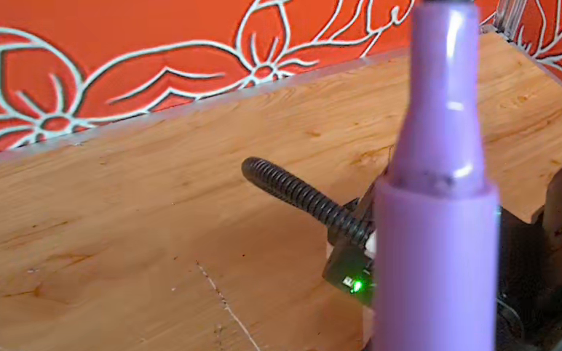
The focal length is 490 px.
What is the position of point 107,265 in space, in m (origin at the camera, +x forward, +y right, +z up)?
(0.488, -0.140, -0.070)

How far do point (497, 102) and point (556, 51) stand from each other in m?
0.220

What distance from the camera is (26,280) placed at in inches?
18.96

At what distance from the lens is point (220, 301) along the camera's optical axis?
0.460 meters

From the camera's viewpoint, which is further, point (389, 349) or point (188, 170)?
point (188, 170)

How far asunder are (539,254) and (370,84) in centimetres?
48.7

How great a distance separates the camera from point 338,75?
26.49 inches

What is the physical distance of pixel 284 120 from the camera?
24.08 inches

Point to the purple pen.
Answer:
(434,281)

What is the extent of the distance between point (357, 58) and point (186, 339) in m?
0.448

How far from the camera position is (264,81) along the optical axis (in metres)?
0.686

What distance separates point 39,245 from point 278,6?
342mm

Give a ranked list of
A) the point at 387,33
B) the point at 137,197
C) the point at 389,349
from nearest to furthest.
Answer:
1. the point at 389,349
2. the point at 137,197
3. the point at 387,33

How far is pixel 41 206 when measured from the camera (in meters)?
0.533

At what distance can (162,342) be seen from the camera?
44.0cm

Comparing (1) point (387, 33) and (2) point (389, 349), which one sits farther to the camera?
(1) point (387, 33)

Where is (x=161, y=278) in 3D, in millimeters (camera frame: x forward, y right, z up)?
(477, -94, -82)

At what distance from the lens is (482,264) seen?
0.157 ft
